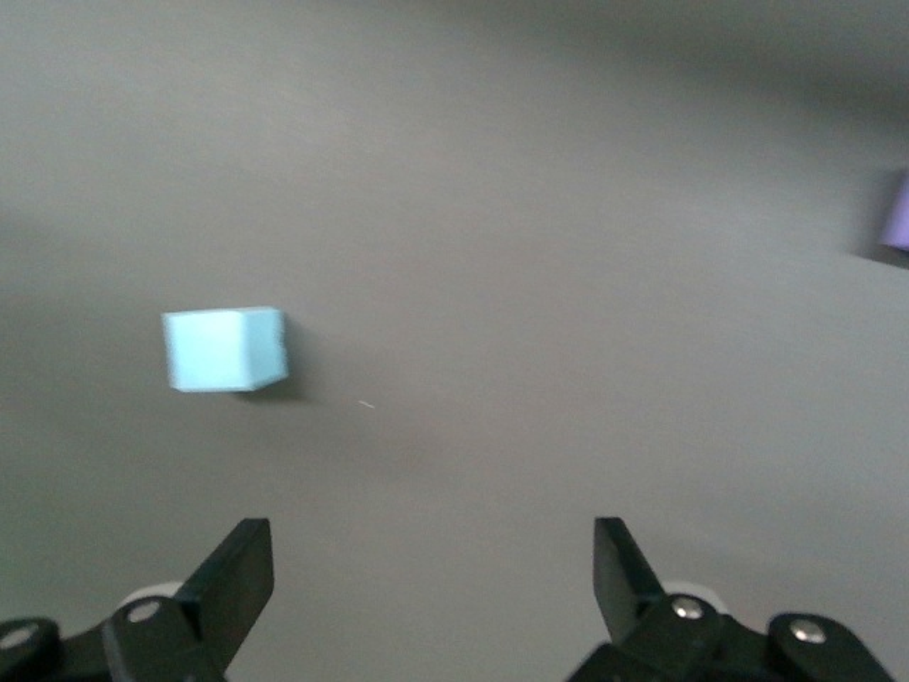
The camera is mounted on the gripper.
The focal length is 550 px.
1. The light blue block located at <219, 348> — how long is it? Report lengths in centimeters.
Probably 8.7cm.
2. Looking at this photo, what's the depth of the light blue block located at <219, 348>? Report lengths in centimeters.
Around 40.6cm.
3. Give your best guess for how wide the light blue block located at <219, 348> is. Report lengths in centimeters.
6.0cm or so.
